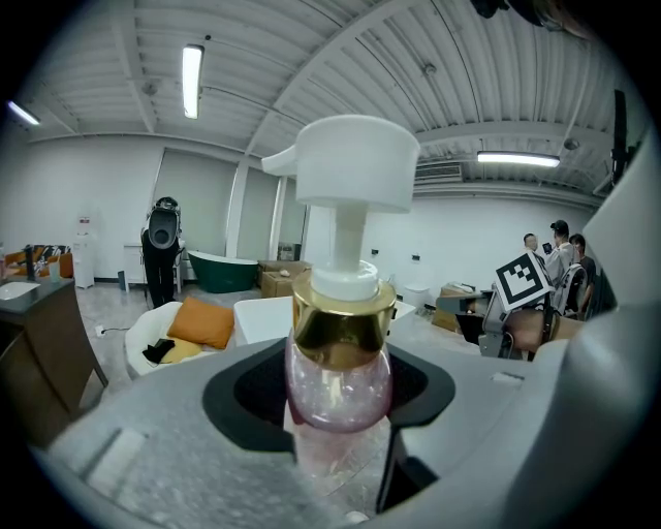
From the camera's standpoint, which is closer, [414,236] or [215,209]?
[215,209]

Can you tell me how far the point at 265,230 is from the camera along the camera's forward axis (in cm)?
342.1

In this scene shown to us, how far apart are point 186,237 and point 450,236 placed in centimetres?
536.1

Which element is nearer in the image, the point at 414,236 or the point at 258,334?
the point at 258,334

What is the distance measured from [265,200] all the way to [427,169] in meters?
3.436

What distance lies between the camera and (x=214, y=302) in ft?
6.702

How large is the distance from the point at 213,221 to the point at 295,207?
6.451 ft

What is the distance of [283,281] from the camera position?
87.41 inches

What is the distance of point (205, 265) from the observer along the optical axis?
2.101 metres

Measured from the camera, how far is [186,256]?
233.4 cm

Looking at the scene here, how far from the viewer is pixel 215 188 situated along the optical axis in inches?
100.84

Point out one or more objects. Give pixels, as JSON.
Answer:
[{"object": "pink pump bottle", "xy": [339, 362]}]

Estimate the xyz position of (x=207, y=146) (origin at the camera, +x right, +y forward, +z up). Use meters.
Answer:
(-2.367, 2.138, 2.235)

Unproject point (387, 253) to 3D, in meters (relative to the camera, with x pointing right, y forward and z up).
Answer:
(1.531, 3.983, 0.213)

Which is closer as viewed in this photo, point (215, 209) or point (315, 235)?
point (215, 209)

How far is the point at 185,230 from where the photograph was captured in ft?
7.649

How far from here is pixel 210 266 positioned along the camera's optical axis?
214.2 cm

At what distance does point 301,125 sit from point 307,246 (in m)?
2.754
